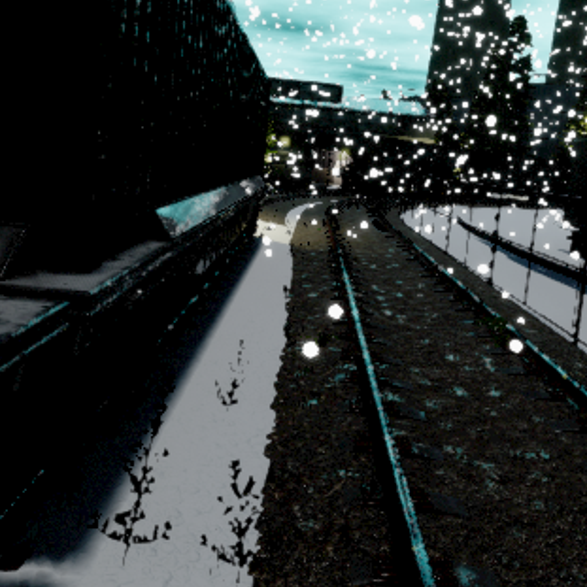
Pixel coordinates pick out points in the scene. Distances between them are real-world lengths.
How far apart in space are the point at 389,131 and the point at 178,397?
188 ft

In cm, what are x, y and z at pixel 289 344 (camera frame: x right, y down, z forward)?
(-2, 53, 689)

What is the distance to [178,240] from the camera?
4.90m

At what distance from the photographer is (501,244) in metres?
21.0

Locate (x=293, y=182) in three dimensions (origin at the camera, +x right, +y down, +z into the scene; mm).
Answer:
(71, -8081, 42165)

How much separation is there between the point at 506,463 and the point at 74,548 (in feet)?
10.3

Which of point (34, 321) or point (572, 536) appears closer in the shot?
point (34, 321)

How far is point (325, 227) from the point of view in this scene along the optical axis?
19.6m

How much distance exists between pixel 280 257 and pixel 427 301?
429 centimetres

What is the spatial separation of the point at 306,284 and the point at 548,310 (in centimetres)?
448

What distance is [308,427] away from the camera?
5.23 m

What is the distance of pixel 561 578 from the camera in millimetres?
3537

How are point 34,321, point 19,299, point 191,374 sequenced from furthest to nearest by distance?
point 191,374
point 19,299
point 34,321

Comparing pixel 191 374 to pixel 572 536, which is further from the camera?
pixel 191 374

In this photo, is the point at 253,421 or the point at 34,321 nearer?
the point at 34,321

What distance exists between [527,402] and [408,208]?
30.0 meters

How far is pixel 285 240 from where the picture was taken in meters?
16.6

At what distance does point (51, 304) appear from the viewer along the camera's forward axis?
8.99 ft

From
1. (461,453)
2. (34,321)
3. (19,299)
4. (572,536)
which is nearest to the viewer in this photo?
(34,321)

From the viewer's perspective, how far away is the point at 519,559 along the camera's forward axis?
3676 millimetres

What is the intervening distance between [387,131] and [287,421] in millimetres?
57218

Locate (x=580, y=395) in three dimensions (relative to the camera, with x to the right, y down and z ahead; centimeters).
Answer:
(282, 96, 593)

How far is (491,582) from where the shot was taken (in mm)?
3451
